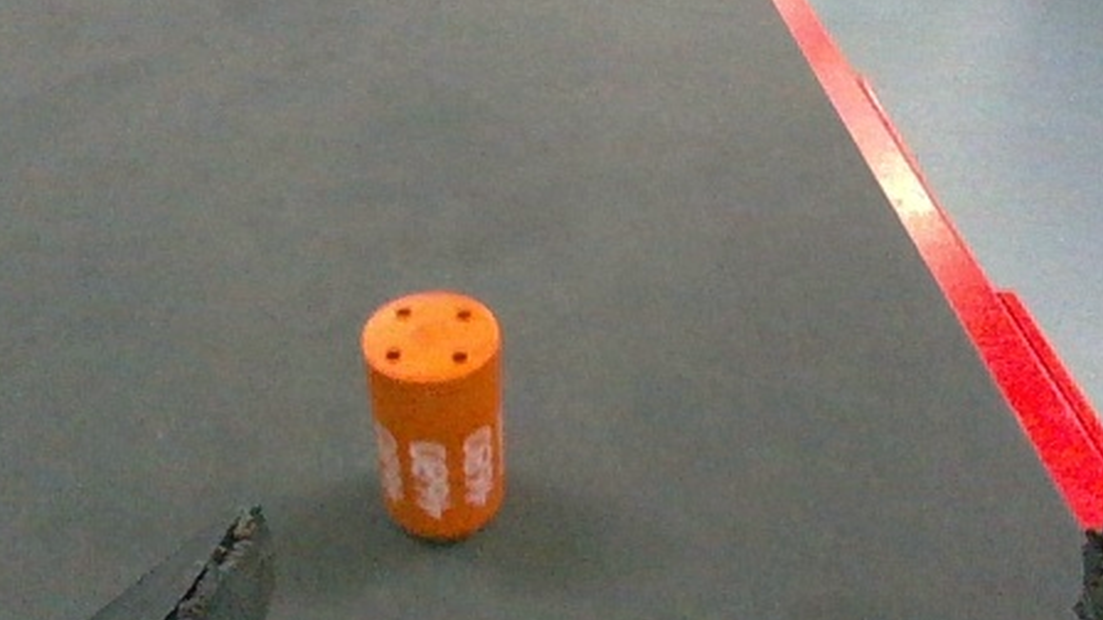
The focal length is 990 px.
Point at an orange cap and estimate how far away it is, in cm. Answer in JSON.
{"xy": [434, 414], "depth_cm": 30.9}
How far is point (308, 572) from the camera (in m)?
0.337
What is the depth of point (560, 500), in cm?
36.8
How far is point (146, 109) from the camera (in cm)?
63.2
